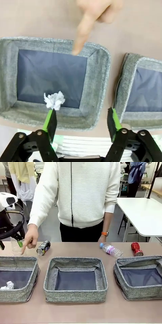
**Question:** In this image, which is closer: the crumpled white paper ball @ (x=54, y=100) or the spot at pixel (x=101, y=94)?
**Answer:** the spot at pixel (x=101, y=94)

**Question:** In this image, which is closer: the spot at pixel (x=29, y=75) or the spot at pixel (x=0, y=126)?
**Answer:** the spot at pixel (x=29, y=75)

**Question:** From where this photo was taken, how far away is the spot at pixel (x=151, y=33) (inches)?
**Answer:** 13.5 inches

